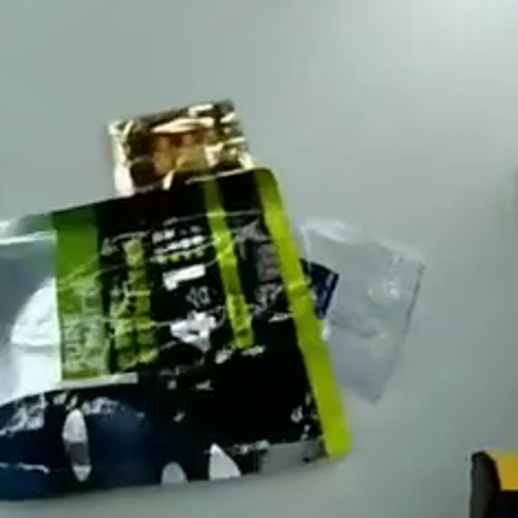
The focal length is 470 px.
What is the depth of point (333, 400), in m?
0.155
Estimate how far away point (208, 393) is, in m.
0.159
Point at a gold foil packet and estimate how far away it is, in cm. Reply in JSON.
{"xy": [181, 144], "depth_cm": 21.9}
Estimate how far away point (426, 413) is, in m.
0.152
